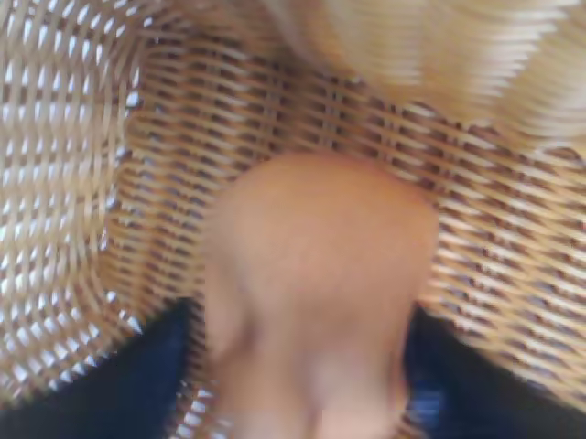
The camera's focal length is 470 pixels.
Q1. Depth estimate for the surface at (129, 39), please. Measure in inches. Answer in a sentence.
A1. The depth of the surface at (129, 39) is 6.6 in.

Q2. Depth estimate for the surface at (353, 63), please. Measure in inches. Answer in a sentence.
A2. The depth of the surface at (353, 63) is 5.5 in.

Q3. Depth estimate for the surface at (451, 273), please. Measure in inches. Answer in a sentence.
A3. The depth of the surface at (451, 273) is 6.5 in.

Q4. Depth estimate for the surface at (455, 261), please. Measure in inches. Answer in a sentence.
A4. The depth of the surface at (455, 261) is 6.4 in.

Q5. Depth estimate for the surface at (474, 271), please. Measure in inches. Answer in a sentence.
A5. The depth of the surface at (474, 271) is 6.4 in.

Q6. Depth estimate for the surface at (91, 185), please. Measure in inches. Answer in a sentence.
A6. The depth of the surface at (91, 185) is 7.1 in.

